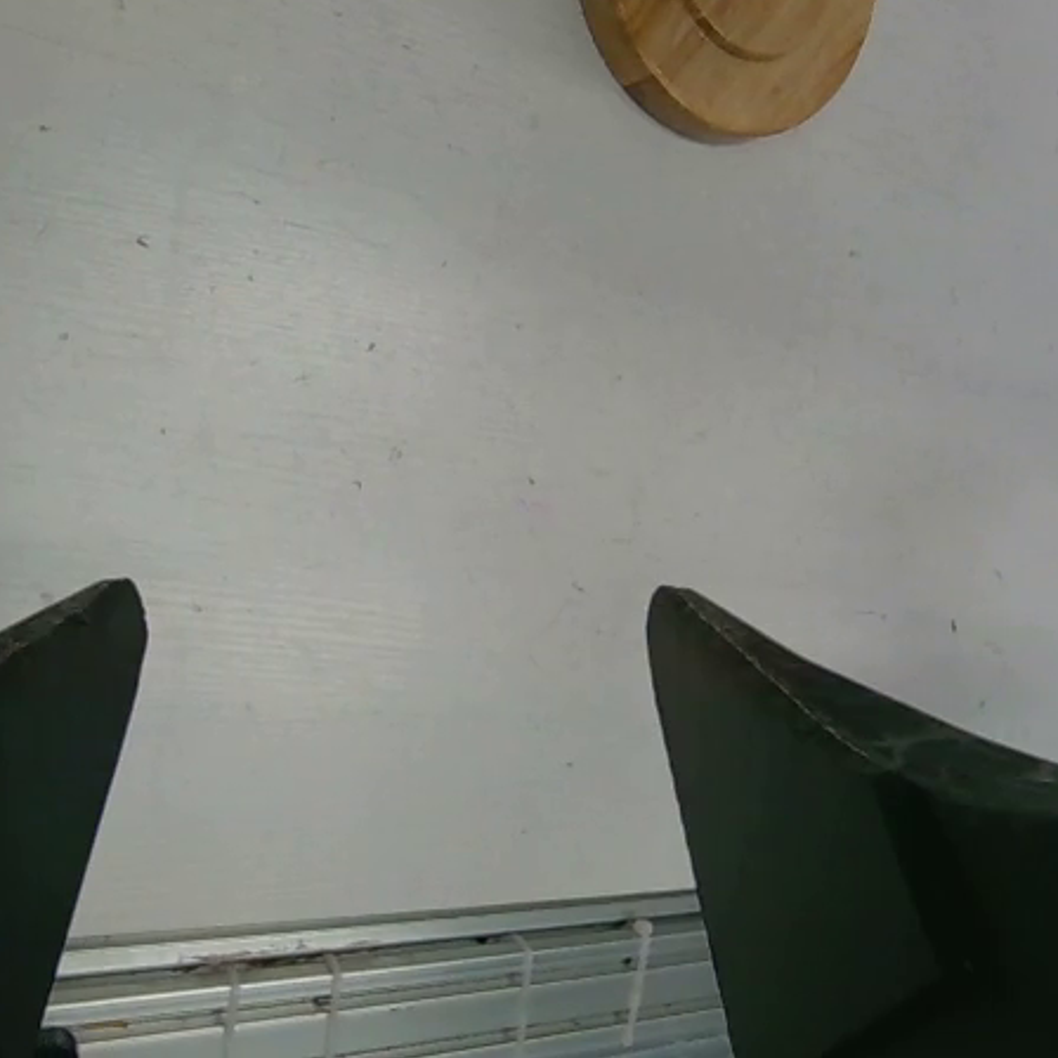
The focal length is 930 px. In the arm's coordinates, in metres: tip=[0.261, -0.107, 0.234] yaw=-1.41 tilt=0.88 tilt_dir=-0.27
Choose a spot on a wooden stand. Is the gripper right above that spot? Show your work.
Wooden stand: at (730, 27)
Going straight down, the gripper lands at: (150, 492)
Gap right in the picture ~ 0.236 m
Gap up in the picture ~ 0.192 m
Picture right, in the arm's axes = (cos(yaw), sin(yaw)) = (cos(-1.41), sin(-1.41)) = (0.160, -0.987)
Picture up, in the arm's axes = (-sin(yaw), cos(yaw)) = (0.987, 0.160)
Move = gap right * picture right + gap up * picture up = 0.236 * (0.160, -0.987) + 0.192 * (0.987, 0.160) = (0.227, -0.202) m
New position = tip + move = (0.261, -0.107) + (0.227, -0.202) = (0.488, -0.309) m
Distance to move = sqrt(0.227**2 + (-0.202)**2) = 0.304 m
Lined up (within 0.02 m)? 0.304 >= 0.02, so no
